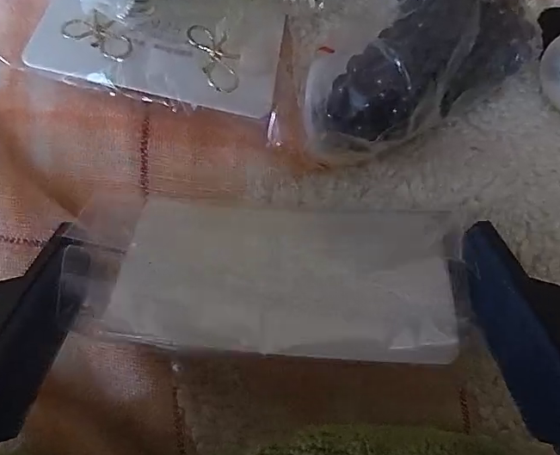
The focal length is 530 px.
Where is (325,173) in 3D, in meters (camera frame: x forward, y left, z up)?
(0.128, -0.011, 0.013)

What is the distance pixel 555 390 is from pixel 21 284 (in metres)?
0.092

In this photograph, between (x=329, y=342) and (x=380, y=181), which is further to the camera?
(x=380, y=181)

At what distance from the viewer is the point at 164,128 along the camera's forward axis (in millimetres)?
127

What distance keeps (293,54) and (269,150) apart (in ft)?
0.092

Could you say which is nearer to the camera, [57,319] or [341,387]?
[57,319]

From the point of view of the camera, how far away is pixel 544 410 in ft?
0.251

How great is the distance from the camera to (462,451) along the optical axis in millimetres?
82

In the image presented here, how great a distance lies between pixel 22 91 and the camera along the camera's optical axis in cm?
12.5

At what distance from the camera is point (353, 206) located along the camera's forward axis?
4.96 inches

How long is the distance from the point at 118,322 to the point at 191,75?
0.060m

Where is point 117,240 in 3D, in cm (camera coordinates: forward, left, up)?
(11.1, 3.5, -0.4)

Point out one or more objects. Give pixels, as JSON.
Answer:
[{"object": "clear flat packet", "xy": [286, 292]}]

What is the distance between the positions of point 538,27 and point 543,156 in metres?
0.042

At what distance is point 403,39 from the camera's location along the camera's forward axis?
0.358 feet

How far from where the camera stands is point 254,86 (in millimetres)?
125

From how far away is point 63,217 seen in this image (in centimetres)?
11.8
